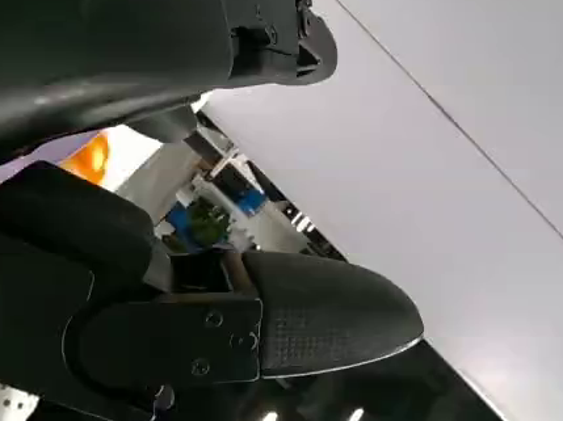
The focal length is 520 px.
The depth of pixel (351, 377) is 344.5 centimeters.
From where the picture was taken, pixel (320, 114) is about 71.7 centimeters away.
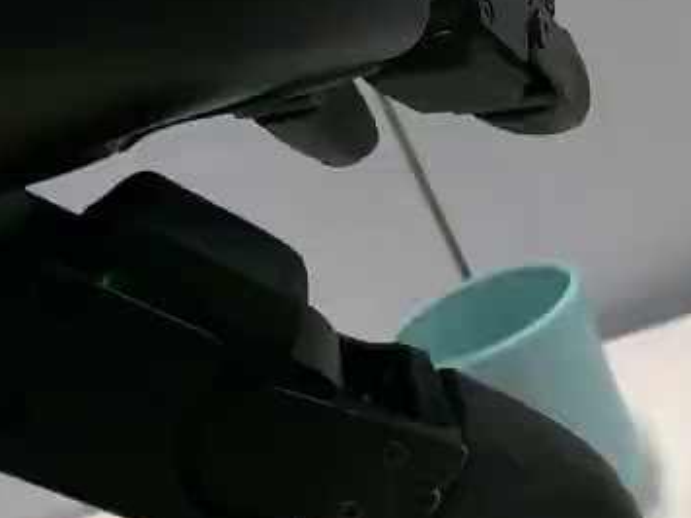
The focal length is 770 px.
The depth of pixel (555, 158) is 43.6 centimeters.
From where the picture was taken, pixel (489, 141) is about 44.3 centimeters away.
